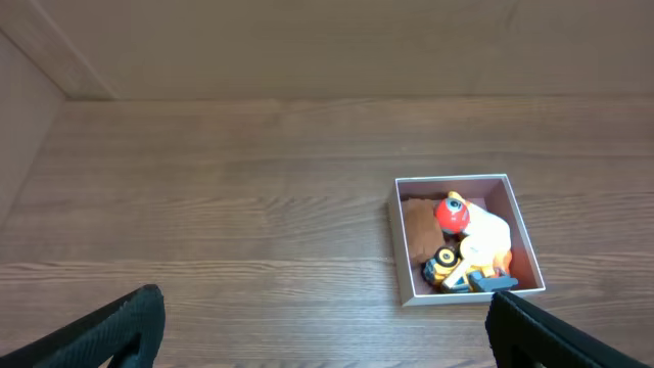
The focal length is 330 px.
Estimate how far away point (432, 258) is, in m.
0.52
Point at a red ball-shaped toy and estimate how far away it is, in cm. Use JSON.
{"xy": [453, 216], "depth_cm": 53.3}
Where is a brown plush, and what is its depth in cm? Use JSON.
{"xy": [425, 240], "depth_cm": 52.2}
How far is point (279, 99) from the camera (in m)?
0.76
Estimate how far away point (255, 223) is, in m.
0.61
